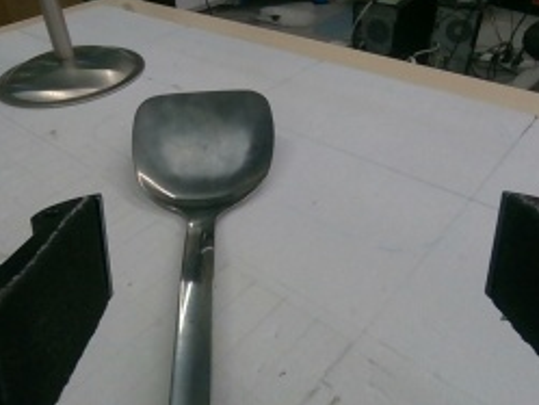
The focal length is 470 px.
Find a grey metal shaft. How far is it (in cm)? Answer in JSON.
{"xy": [53, 14], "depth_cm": 44.1}
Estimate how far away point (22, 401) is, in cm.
6.6
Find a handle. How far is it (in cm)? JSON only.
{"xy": [189, 390], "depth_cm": 19.0}
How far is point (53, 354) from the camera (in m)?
0.074
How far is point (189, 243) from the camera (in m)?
0.259
